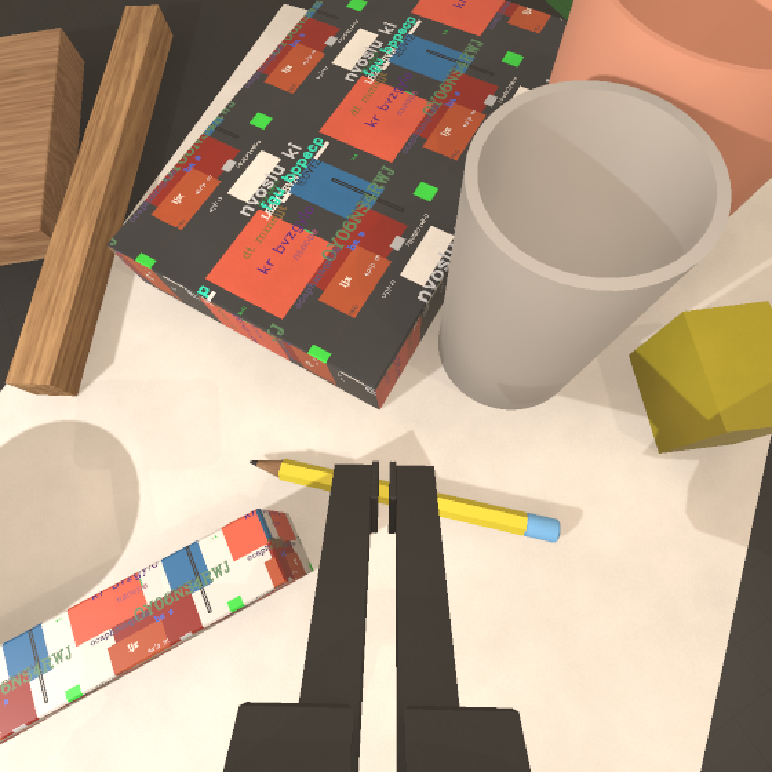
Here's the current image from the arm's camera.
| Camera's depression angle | 72 deg |
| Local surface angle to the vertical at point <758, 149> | 1 deg |
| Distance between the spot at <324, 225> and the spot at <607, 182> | 12.7 cm |
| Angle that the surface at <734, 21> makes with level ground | 89 deg |
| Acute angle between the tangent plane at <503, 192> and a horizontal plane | 90 deg |
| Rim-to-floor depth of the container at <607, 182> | 11.7 cm |
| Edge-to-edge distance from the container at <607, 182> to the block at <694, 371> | 2.7 cm |
